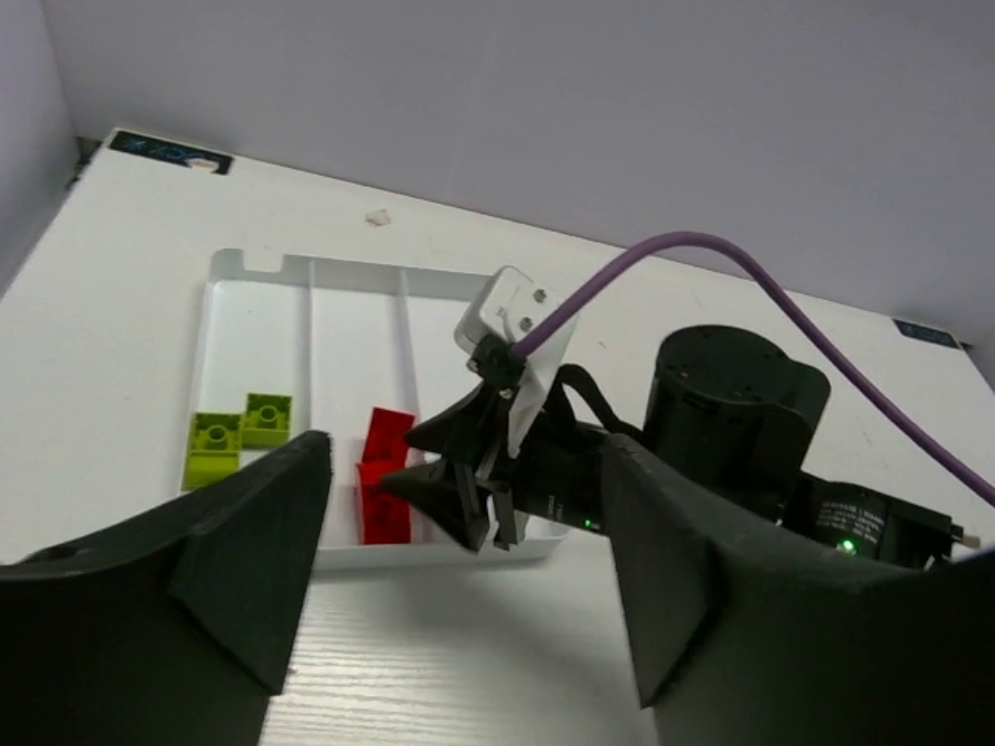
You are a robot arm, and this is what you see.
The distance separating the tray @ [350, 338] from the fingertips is 39.8cm.
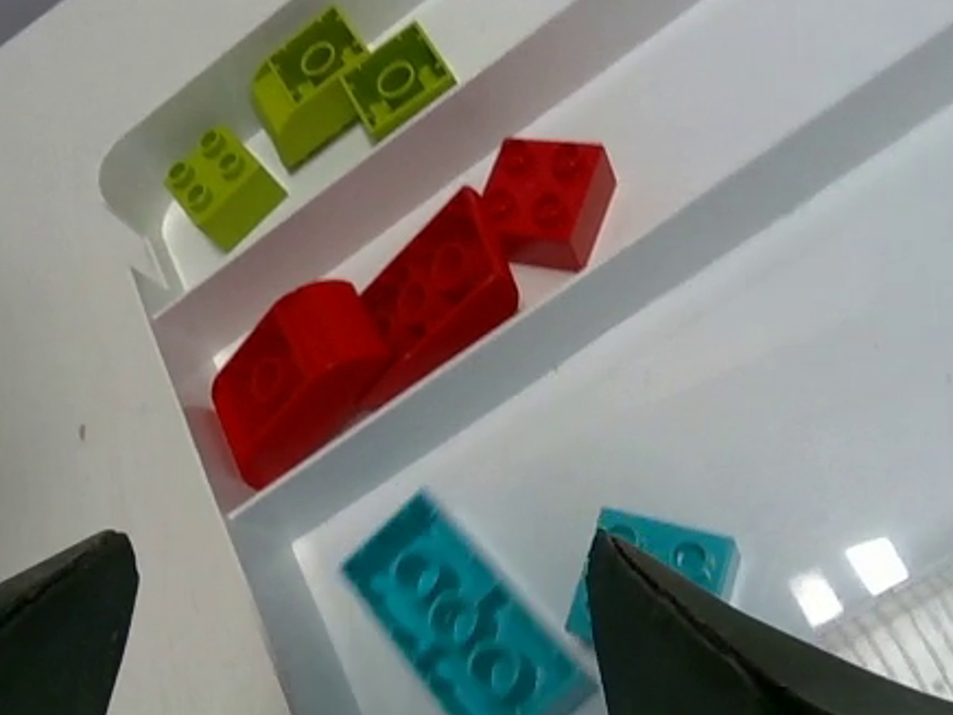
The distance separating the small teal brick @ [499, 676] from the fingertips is 7.2cm.
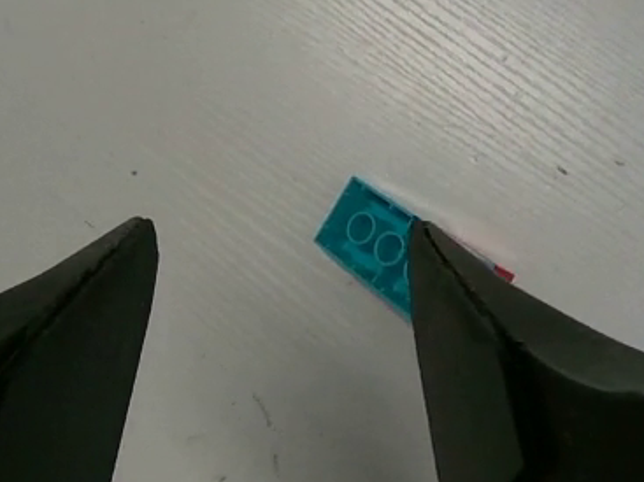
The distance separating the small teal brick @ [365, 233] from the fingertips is 12.4cm.
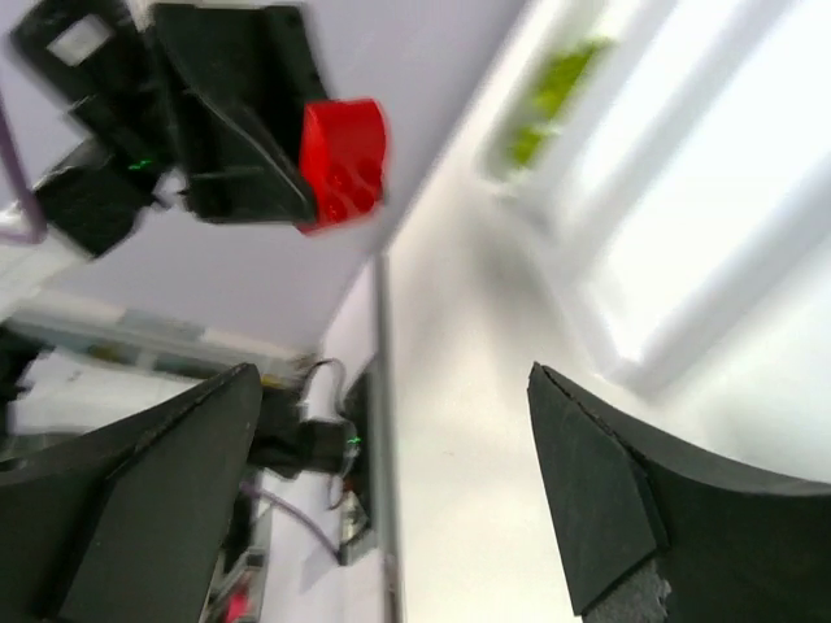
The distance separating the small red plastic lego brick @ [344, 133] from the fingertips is 12.1cm.
